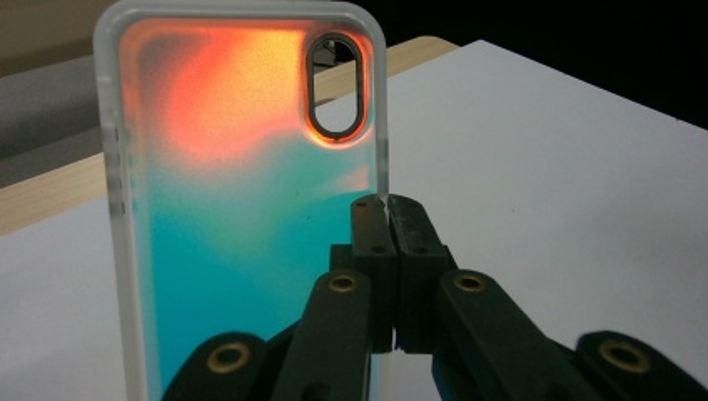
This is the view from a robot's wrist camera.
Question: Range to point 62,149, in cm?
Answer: about 129.4 cm

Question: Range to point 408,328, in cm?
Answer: about 7.8 cm

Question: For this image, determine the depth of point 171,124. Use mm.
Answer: about 99 mm

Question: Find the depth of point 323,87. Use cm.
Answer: about 46.3 cm

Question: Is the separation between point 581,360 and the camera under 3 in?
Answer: yes

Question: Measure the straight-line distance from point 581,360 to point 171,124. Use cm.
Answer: about 10.6 cm

